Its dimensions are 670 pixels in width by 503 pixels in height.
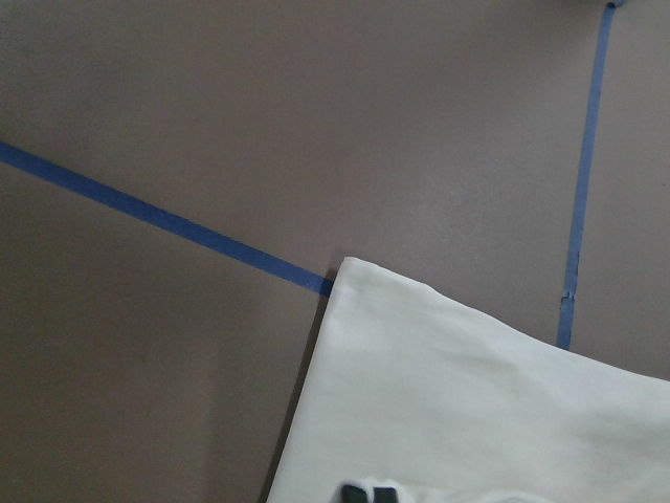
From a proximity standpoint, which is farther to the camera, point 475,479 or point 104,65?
point 104,65

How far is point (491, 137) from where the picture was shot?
1.139 ft

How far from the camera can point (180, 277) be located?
10.18 inches

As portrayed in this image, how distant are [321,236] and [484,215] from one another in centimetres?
11.4

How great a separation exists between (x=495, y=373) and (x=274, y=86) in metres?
0.224

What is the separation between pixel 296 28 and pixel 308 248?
15.7cm

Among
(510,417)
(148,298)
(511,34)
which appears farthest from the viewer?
(511,34)

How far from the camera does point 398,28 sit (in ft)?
1.164

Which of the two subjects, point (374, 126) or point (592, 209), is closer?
point (374, 126)

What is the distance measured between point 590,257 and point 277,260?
0.220 m

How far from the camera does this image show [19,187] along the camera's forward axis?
0.821ft

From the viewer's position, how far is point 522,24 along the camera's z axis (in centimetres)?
39.3

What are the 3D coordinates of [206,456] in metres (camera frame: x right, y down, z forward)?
(-0.062, 0.098, 0.236)

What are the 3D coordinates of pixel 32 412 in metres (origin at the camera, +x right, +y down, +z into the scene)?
(-0.138, 0.072, 0.222)

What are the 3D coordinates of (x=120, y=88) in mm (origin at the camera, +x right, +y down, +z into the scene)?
(-124, -96, 282)

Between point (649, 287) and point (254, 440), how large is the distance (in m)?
0.292

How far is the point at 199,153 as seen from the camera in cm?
28.3

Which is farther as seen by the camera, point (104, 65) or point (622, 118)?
point (622, 118)

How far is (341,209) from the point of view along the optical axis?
0.297 m

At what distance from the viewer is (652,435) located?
0.307 m

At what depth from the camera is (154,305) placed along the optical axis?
250mm

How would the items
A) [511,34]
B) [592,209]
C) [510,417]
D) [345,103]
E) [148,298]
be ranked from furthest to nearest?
1. [511,34]
2. [592,209]
3. [345,103]
4. [510,417]
5. [148,298]

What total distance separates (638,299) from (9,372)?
0.381m
